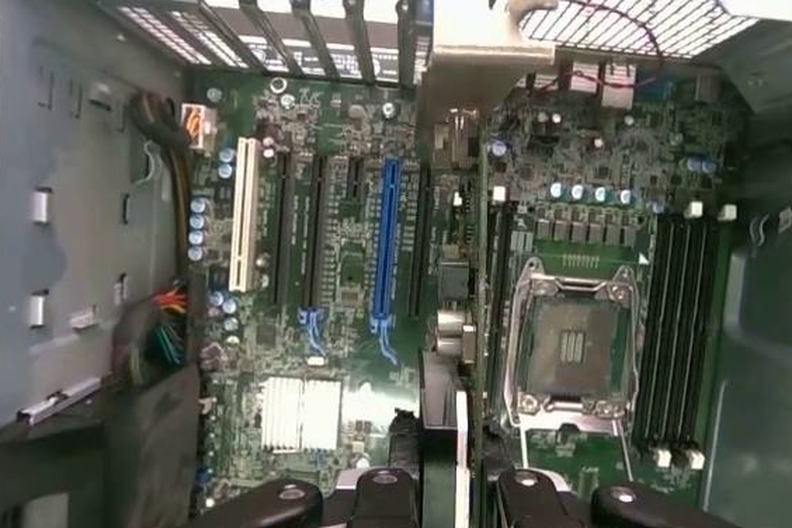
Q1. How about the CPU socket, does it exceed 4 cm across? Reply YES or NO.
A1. YES

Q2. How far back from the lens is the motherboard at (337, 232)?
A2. approx. 32.4 cm

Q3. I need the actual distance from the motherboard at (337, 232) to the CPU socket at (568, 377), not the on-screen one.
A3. approx. 16.2 cm

